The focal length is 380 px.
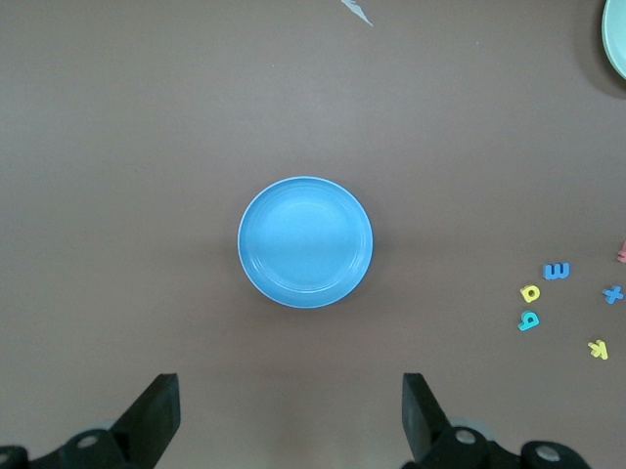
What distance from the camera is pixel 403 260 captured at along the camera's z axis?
0.582 metres

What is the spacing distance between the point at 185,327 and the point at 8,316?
283 millimetres

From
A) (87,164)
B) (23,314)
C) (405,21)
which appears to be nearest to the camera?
(405,21)

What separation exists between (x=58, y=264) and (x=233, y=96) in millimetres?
375

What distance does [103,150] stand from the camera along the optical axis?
551 mm

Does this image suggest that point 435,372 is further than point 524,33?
Yes

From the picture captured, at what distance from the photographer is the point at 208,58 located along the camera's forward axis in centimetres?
52.8

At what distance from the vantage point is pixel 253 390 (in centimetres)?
62.3

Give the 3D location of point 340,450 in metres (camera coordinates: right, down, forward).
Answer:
(0.043, 0.364, 0.645)

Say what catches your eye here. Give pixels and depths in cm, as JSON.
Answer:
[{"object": "blue plate", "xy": [305, 242], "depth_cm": 57.3}]

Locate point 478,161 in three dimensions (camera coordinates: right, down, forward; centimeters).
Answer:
(23.9, -11.4, 55.4)

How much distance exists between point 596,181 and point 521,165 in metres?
0.116

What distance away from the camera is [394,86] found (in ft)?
1.756

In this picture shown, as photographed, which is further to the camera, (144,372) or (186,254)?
(144,372)

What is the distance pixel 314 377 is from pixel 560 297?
413 millimetres

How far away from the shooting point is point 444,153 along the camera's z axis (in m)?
0.552

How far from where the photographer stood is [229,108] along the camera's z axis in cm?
54.0

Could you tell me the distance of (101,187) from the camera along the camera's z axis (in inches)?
22.09
